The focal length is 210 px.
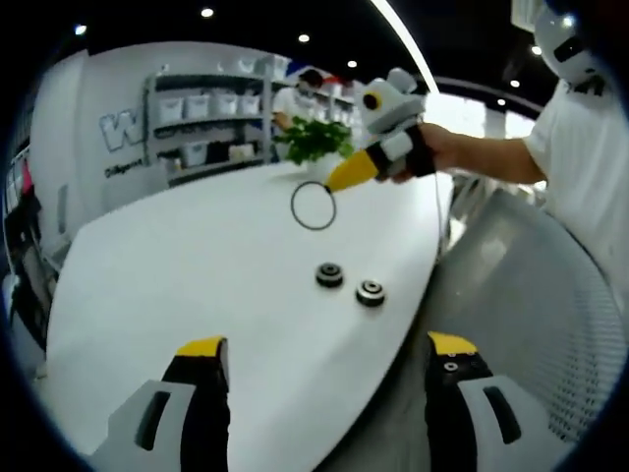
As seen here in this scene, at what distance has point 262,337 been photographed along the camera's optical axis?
8.67 inches

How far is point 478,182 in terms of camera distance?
87.7cm

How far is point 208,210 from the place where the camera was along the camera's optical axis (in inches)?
22.90

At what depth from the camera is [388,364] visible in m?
0.193

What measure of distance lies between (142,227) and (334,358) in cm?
65.9

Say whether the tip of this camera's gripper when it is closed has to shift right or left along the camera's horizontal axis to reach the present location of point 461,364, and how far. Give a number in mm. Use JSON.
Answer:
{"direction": "right", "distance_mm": 58}

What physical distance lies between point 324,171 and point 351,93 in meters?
3.756

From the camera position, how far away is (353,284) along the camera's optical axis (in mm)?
312

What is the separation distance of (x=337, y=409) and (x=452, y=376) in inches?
5.55

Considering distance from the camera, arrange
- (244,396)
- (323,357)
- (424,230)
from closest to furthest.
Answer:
(244,396)
(323,357)
(424,230)

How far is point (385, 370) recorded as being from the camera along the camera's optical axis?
0.186m

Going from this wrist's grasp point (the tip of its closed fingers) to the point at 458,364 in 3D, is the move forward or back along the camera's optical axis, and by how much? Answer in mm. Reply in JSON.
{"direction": "back", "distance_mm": 50}

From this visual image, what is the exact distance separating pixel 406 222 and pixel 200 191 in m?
0.840

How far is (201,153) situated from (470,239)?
253.5cm

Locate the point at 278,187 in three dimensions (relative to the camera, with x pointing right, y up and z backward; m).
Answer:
(-0.173, 0.221, -0.813)

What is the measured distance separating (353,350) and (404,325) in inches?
3.08

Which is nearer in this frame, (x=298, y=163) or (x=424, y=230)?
(x=424, y=230)

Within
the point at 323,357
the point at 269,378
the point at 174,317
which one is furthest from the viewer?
the point at 174,317

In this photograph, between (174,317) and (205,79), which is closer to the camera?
(174,317)

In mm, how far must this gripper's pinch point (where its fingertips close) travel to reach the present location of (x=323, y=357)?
109

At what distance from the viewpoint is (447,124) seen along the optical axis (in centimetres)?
360.4

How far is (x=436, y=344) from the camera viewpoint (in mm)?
85

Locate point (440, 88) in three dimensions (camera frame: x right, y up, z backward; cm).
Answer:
(279.0, 358.3, -331.1)

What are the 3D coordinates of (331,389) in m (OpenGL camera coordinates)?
(0.010, -0.144, -0.168)

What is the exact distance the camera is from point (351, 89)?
3426mm

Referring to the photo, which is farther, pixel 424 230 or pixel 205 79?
pixel 205 79

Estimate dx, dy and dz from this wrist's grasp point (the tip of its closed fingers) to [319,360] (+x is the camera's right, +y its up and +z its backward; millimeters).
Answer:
(-5, -68, -83)
